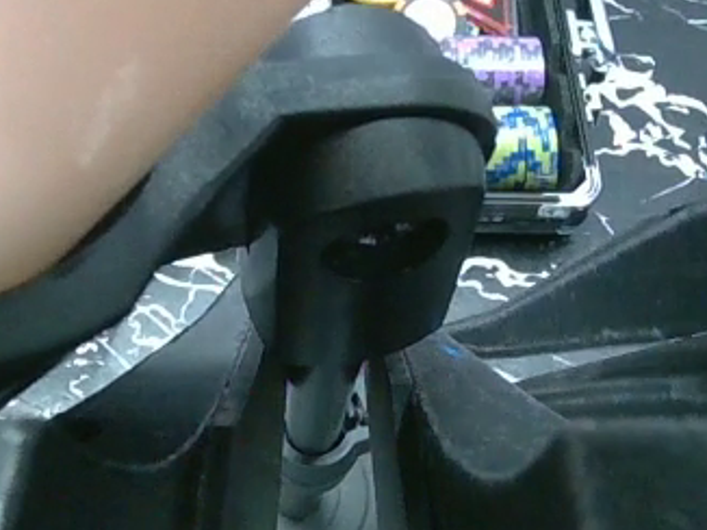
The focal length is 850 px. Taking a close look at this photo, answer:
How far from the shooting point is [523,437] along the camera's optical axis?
0.075 metres

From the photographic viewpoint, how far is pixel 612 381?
161 mm

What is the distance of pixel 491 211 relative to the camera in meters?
0.370

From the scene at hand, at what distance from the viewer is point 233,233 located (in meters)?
0.082

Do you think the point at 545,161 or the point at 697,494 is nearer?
the point at 697,494

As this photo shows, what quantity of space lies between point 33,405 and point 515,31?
0.292m

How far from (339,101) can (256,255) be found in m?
0.022

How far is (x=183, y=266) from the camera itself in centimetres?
38.3

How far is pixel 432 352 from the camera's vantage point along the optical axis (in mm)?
99

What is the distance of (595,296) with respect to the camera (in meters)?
0.163

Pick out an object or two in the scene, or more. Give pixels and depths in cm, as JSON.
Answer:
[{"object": "black clip", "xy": [376, 159], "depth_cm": 7.1}]

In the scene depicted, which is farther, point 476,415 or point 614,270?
point 614,270

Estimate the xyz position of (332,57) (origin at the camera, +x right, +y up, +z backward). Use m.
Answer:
(-0.002, 0.018, -0.072)

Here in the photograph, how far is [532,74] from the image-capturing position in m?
0.388

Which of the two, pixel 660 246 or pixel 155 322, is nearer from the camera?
pixel 660 246

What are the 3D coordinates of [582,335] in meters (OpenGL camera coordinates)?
(0.044, -0.013, -0.167)

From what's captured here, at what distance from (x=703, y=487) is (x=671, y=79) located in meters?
0.454

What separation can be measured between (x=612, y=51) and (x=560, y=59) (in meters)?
0.068
